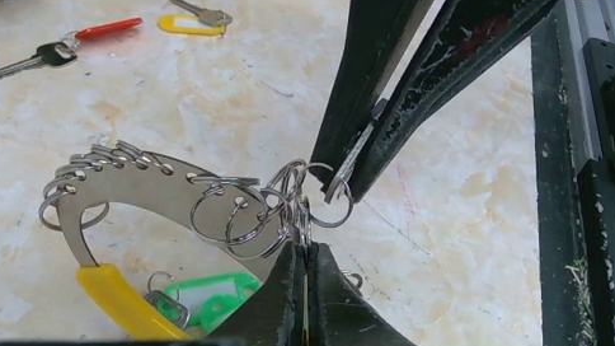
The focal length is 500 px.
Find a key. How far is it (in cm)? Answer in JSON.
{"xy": [51, 55], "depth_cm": 32.4}
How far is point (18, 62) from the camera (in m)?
0.314
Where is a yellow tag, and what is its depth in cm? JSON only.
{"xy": [173, 23], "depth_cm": 37.5}
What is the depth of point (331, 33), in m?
0.408
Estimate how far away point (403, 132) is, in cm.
11.3
